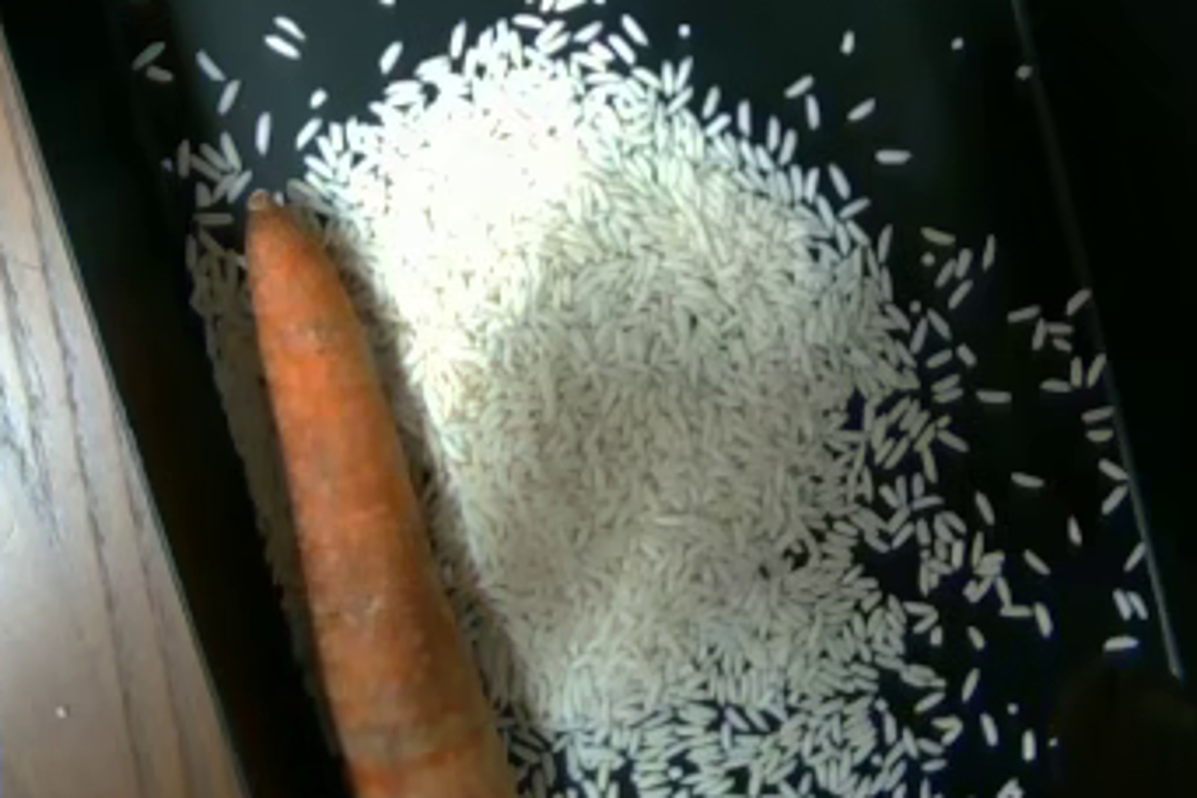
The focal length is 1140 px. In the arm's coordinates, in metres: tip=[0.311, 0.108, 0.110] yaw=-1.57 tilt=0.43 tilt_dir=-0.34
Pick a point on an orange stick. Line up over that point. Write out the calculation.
Orange stick: pixel (386, 614)
Spot straight below the gripper: (419, 487)
Error right in the image ≈ -0.006 m
Error up in the image ≈ -0.020 m
Image right, in the arm's axes = (cos(yaw), sin(yaw)) = (cos(-1.57), sin(-1.57)) = (0.001, -1.000)
Image up, in the arm's axes = (-sin(yaw), cos(yaw)) = (1.000, 0.001)
Move = error right × image right + error up × image up = -0.006 × (0.001, -1.000) + (-0.020) × (1.000, 0.001) = (-0.020, 0.006) m
New position = tip + move = (0.311, 0.108) + (-0.020, 0.006) = (0.291, 0.114) m
Length of the move = √((-0.020)² + 0.006²) = 0.021 m
Lined up to begin with (within 0.02 m)? 0.021 ≥ 0.02, so no
